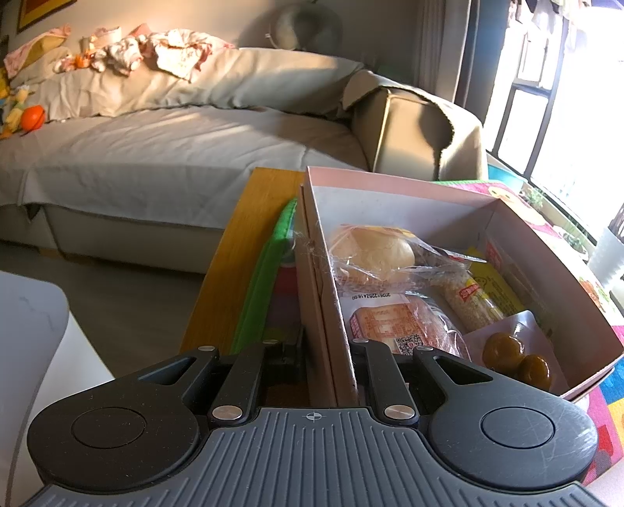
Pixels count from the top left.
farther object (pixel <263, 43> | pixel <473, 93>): pixel <263, 43>
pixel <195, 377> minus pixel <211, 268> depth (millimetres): -154
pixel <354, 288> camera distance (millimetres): 166
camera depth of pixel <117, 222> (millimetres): 718
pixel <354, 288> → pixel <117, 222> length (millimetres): 824
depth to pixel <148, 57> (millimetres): 899
